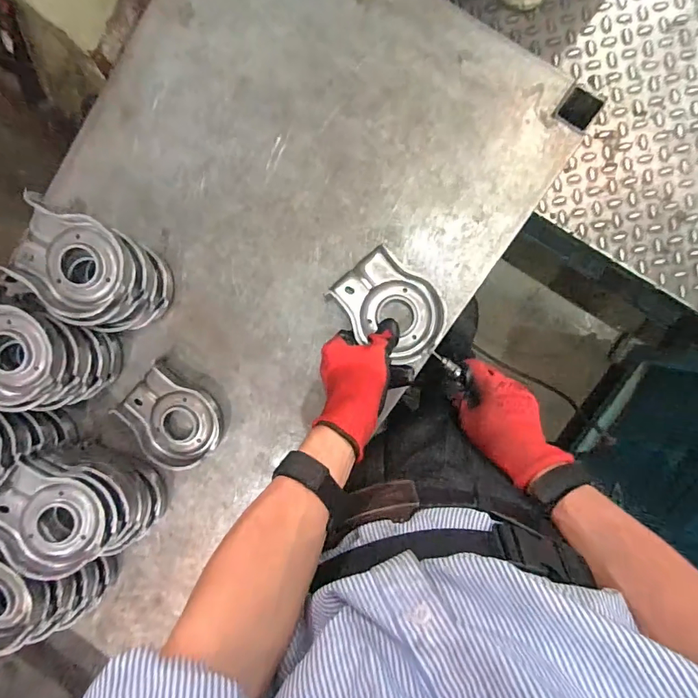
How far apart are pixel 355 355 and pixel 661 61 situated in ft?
3.015

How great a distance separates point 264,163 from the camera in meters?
0.521

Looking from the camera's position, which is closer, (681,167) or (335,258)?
(335,258)

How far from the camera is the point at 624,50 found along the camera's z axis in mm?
867

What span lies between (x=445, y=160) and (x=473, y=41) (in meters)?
0.124

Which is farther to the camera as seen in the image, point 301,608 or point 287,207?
point 287,207

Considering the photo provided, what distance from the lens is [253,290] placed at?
533mm

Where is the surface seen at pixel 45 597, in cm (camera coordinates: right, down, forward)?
(-33.0, 27.0, 47.9)

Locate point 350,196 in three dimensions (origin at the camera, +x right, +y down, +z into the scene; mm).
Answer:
(2, -178, 517)

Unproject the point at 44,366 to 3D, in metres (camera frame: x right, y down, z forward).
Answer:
(-0.323, 0.019, 0.468)

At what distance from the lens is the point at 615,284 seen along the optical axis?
44.59 inches

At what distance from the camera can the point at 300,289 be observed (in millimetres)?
526

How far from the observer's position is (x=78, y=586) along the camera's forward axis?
52.3cm

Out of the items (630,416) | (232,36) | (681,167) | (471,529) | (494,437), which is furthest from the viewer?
(630,416)

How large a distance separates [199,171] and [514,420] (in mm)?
454

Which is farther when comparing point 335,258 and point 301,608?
point 335,258

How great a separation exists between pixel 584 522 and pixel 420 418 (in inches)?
7.69

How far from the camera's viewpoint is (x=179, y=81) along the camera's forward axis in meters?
0.520

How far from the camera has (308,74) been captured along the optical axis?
497 millimetres

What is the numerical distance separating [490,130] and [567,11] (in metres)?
0.632

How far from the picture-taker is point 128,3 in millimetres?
552

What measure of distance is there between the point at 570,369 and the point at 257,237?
104.0cm

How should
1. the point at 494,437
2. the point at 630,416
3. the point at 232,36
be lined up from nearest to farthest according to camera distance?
1. the point at 494,437
2. the point at 232,36
3. the point at 630,416
